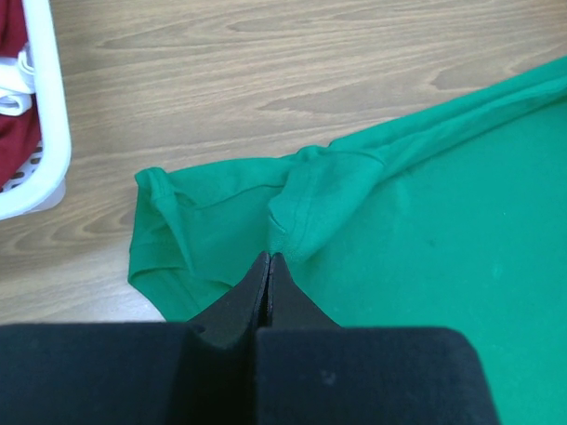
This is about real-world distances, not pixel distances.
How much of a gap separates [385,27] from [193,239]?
0.31 meters

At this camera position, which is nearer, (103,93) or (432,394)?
(432,394)

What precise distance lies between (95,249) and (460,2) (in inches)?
18.68

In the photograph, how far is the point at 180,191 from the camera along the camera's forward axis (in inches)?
11.88

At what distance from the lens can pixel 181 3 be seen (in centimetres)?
36.0

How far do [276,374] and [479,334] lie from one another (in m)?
0.35

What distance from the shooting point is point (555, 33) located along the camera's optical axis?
439mm

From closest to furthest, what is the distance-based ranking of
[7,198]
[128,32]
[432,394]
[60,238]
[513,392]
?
1. [432,394]
2. [7,198]
3. [60,238]
4. [513,392]
5. [128,32]

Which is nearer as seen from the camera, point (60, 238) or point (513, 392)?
point (60, 238)

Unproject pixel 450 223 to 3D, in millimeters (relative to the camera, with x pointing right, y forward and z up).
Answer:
(158, 342, -11)

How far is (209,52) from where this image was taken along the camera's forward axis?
1.151 feet

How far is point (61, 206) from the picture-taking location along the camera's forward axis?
0.29 meters

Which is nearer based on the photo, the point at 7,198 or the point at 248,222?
the point at 7,198

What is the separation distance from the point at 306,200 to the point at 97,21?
26.0 centimetres

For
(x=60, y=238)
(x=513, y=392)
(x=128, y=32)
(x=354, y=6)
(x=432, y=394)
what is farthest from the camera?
(x=354, y=6)

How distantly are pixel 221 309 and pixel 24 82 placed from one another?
0.868ft

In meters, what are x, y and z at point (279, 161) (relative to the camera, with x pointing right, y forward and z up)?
(-0.004, 0.327, 0.046)

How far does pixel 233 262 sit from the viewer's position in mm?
297

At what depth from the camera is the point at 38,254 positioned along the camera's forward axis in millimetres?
279

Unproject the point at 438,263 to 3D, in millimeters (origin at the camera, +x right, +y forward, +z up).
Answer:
(141, 329, -47)

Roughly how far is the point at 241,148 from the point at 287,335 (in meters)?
0.31

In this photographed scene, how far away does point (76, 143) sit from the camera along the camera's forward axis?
0.31m

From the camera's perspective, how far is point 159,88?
1.089 feet
